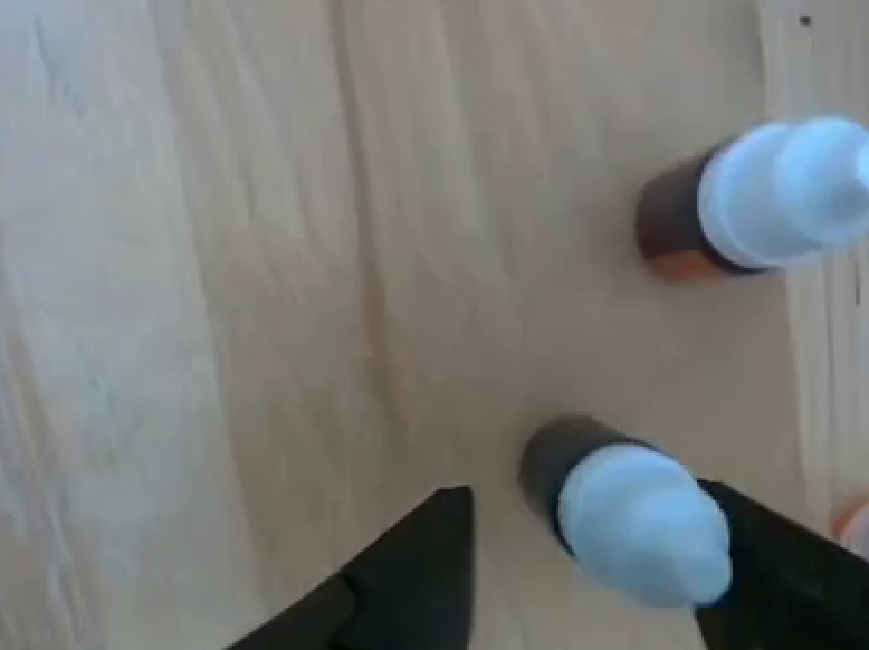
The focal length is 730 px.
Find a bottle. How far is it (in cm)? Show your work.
Pixel: (785, 195)
Endpoints: (749, 133), (794, 261)
Span in pixels = √((794 - 749)² + (261 - 133)²) = 136 px
Real span ≈ 1.6 cm
Distance = focal length · real span / span in pixels = 730 · 1.6 / 136 = 8.6 cm
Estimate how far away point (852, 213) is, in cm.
7.6
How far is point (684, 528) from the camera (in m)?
0.078
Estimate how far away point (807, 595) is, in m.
0.069
